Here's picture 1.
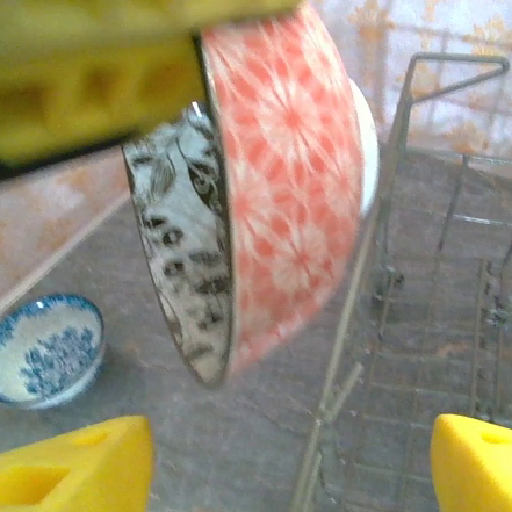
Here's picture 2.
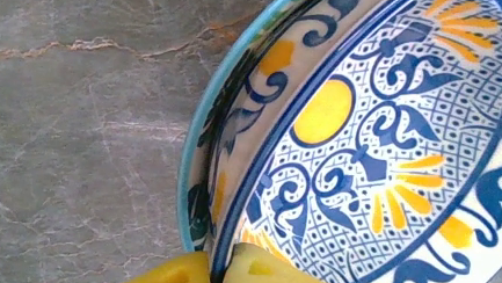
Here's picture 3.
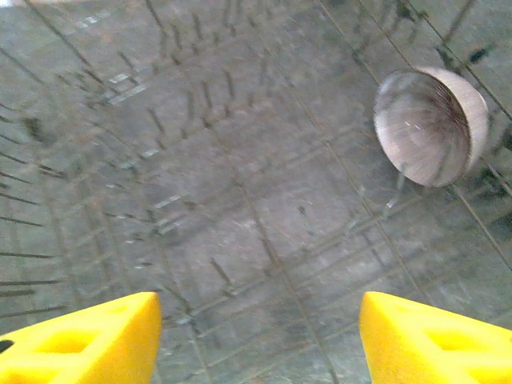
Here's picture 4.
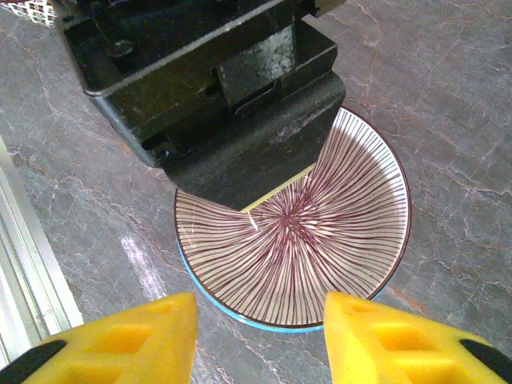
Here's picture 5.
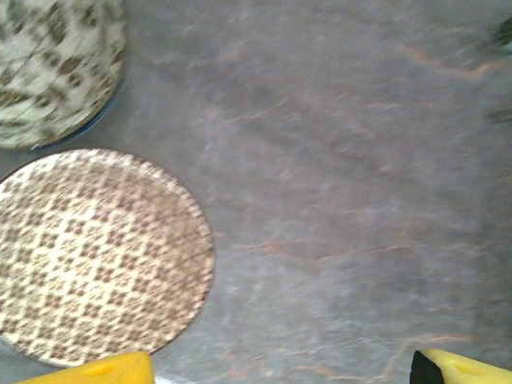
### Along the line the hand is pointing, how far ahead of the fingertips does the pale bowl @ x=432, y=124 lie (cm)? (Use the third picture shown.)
25 cm.

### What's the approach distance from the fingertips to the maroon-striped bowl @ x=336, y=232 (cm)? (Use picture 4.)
9 cm.

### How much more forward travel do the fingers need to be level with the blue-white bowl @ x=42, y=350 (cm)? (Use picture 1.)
30 cm.

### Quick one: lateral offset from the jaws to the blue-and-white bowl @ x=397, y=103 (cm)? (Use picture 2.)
Right by 5 cm.

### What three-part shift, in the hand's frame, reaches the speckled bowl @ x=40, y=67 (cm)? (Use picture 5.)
Left by 13 cm, then up by 6 cm, then forward by 15 cm.

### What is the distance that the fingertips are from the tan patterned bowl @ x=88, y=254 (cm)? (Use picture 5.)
19 cm.

